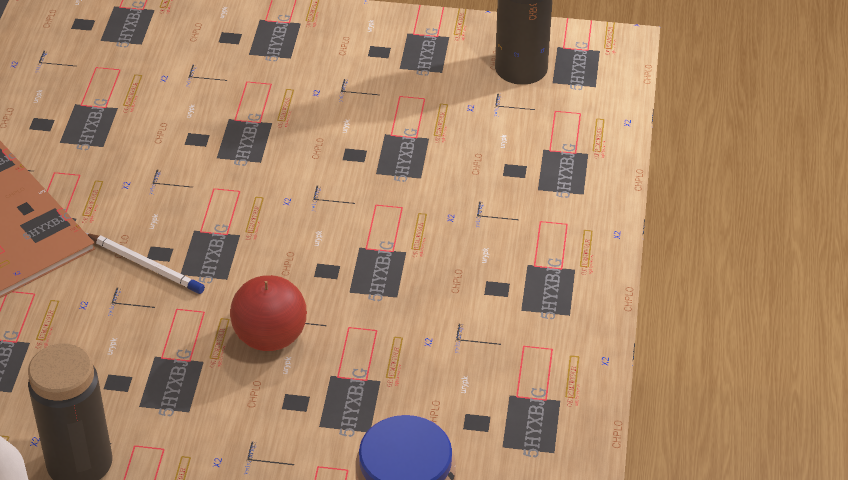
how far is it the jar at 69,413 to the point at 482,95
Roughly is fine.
67 cm
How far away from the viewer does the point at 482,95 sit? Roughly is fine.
212 cm
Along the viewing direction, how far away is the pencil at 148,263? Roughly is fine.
192 cm
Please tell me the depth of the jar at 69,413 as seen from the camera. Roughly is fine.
166 cm
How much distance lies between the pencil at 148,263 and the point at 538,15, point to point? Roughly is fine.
50 cm
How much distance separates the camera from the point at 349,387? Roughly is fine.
182 cm
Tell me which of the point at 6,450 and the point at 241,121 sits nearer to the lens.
the point at 6,450
